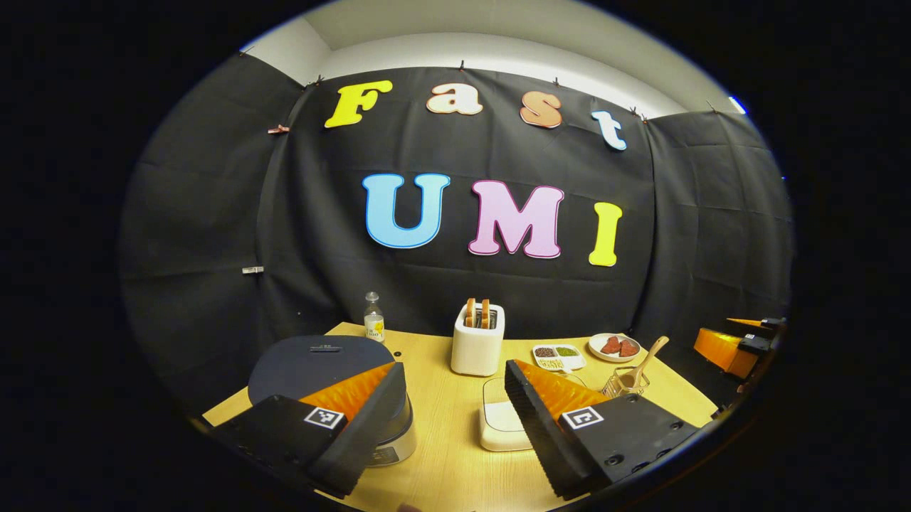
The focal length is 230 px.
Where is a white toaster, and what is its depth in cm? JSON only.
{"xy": [477, 341], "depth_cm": 50.1}
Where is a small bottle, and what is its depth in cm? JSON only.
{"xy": [373, 320], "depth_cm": 64.4}
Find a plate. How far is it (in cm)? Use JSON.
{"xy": [615, 347], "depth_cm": 56.6}
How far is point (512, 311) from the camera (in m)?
0.806
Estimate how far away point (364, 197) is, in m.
0.782
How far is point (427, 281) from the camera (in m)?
0.801
